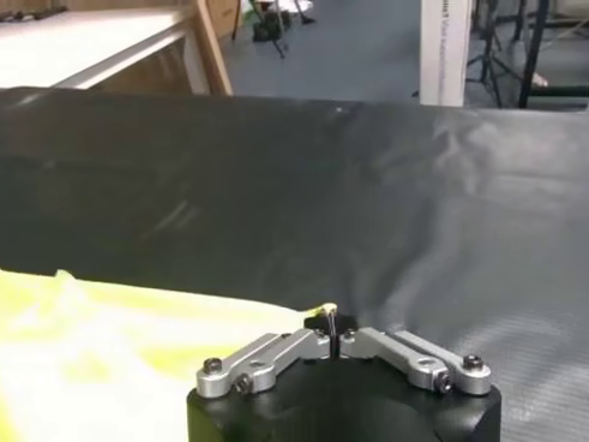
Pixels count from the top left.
range to the spot at pixel column 500, row 30: 277.6 centimeters
lens-to-spot at pixel column 521, row 359 distance: 21.0 centimeters
the spot at pixel column 168, row 400 depth estimate: 22.1 centimeters
